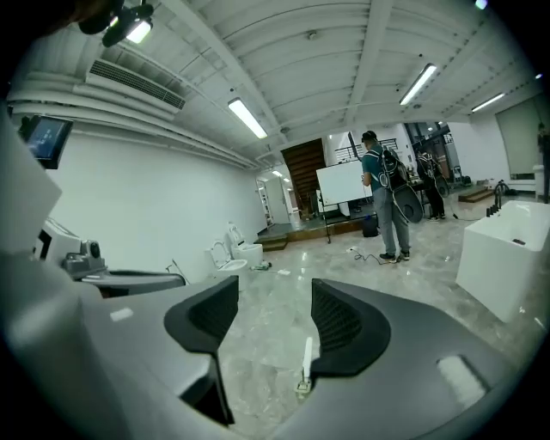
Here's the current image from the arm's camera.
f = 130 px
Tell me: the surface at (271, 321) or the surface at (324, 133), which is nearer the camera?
Should be the surface at (271, 321).
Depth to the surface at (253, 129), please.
About 1.96 m.
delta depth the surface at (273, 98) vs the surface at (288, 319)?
The surface at (273, 98) is 0.63 m farther back.
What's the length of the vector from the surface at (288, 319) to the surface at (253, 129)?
About 2.69 m.
